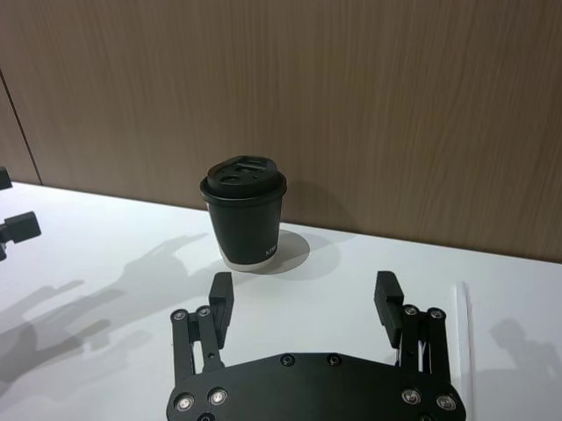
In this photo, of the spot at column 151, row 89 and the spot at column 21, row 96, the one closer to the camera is the spot at column 151, row 89.
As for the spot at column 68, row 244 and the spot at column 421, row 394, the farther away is the spot at column 68, row 244.
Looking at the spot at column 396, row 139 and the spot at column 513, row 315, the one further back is the spot at column 396, row 139.
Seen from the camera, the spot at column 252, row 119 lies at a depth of 0.422m.
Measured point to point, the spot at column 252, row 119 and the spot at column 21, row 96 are 0.381m apart.
